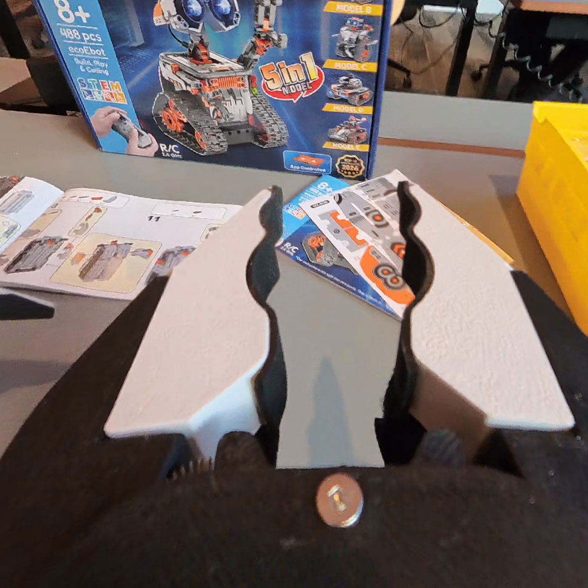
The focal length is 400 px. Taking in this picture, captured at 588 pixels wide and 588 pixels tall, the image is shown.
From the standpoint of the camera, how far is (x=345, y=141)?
390 mm

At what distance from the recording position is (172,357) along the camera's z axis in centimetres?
8.0

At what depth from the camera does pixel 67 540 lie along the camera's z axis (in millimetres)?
61

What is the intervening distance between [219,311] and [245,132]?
14.45 inches

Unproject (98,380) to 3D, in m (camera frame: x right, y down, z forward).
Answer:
(-0.033, 0.014, 0.078)

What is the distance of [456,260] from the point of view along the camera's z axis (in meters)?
0.092

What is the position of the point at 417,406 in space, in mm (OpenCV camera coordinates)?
(23, 20, 76)

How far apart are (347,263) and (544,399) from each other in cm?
28.5

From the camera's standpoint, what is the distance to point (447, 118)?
52.3cm

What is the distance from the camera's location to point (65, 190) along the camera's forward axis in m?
0.423

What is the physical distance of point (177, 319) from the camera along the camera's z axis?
0.285 ft

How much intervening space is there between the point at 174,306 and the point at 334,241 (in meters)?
0.284

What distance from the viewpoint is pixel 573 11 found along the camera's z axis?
45.82 inches

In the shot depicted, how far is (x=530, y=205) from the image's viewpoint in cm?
36.5

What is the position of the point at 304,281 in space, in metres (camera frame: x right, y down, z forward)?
(0.010, -0.014, 0.339)

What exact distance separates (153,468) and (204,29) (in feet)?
1.237
